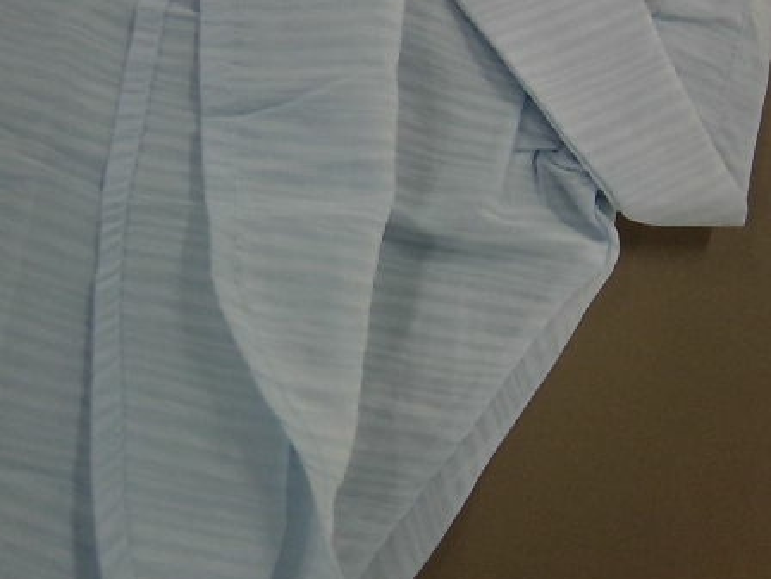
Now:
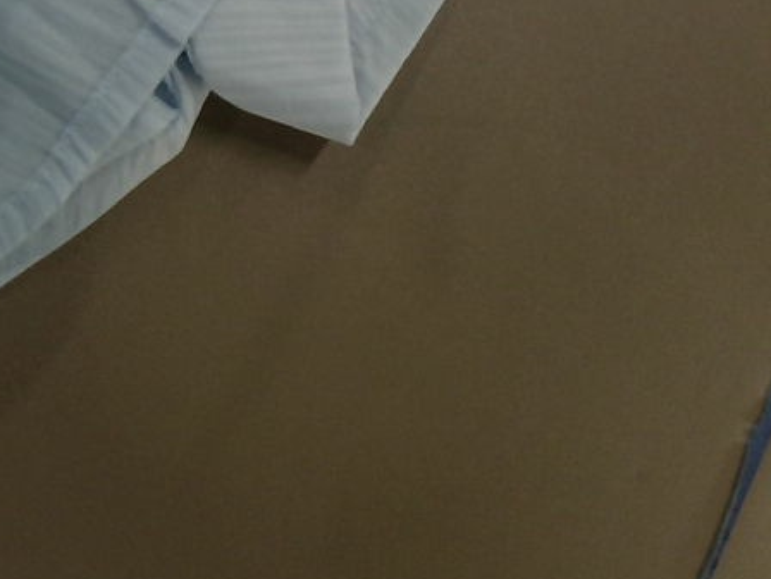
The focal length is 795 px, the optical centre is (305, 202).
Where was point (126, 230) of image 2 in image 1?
[595, 345]
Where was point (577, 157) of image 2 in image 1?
out of view
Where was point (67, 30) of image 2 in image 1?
[515, 210]
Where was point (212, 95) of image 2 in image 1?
[621, 221]
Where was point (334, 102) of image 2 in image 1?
[724, 197]
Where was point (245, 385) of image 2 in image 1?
[721, 444]
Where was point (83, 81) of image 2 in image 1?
[537, 244]
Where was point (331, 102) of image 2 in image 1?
[721, 198]
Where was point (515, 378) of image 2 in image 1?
out of view
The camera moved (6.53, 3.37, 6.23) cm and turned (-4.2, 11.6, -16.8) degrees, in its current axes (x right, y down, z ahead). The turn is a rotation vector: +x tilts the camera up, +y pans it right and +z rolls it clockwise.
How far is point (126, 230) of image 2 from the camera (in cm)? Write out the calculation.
Same point in image 1: (595, 345)
Lens distortion: small
Corrected for the turn = (595, 345) rotated by (4.2, -11.6, 16.8) degrees = (381, 331)
Shift in x = 381 - 126 = 255 px
Pixels from centre = 381 - 305 = 76 px
Depth = (focal length · move right - pixels from centre · move ahead) / shift = (795 · 6.53 - 76 · 6.23) / 255 = (5191.35 - 473.48) / 255 = 4717.87 / 255 = 18.5 cm
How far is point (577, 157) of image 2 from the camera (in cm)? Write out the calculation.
Same point in image 1: out of view, so can't triangulate
Depth ≈ 24.1 cm
